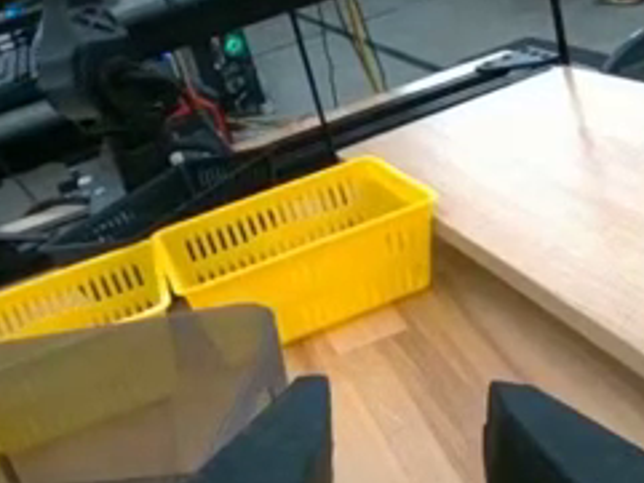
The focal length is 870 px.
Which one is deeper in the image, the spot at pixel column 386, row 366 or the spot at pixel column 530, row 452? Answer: The spot at pixel column 386, row 366
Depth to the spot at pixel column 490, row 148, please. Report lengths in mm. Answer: 572 millimetres
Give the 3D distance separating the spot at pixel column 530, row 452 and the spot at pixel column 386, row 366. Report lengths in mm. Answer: 358 millimetres
